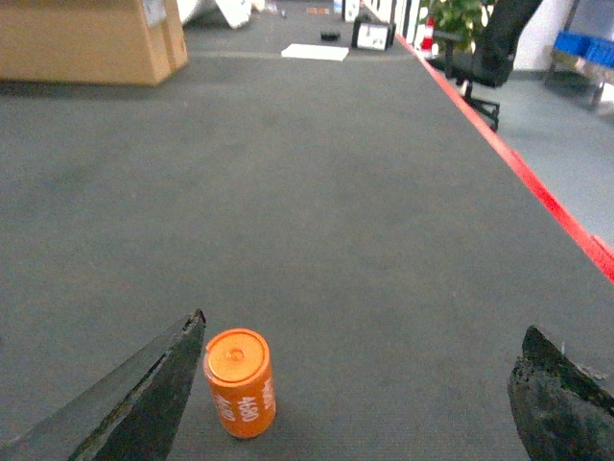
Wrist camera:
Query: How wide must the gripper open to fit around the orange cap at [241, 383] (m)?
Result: 0.042
